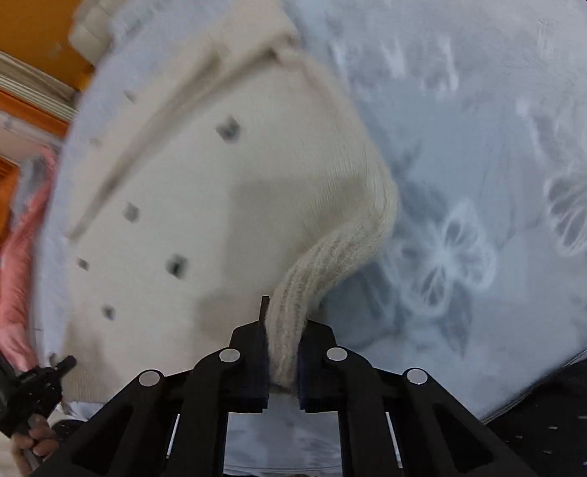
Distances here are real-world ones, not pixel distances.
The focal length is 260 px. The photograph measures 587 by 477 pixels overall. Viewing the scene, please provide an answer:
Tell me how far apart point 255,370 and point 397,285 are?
0.098 m

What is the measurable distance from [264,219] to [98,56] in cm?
200.6

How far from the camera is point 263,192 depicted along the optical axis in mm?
195

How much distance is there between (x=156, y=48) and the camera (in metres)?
0.483

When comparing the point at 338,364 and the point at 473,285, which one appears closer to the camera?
the point at 338,364

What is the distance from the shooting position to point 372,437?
49mm

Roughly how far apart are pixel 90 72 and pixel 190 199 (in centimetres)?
206.2

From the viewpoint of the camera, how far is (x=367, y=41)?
19.1 centimetres

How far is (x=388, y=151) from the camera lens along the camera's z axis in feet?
0.537

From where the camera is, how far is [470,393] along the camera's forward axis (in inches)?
4.15

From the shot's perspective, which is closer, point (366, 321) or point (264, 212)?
point (366, 321)

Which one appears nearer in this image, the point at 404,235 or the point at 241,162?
the point at 404,235

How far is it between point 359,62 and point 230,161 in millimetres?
149

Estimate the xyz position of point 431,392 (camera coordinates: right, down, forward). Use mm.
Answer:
(44, 48, 62)

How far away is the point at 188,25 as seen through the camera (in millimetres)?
426

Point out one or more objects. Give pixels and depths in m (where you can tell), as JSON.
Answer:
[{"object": "bedspread", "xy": [490, 147], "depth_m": 0.131}, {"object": "sweater", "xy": [205, 194], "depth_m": 0.219}, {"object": "pink cloth", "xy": [16, 273]}]

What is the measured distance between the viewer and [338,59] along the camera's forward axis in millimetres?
200

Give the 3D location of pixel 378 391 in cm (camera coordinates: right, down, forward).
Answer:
(2.7, 4.6, 6.6)
